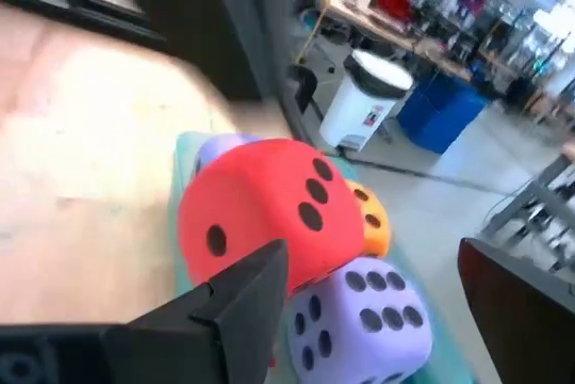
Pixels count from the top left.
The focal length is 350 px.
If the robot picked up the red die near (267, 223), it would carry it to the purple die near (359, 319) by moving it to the right in the frame.
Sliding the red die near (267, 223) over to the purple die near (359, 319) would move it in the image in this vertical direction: down.
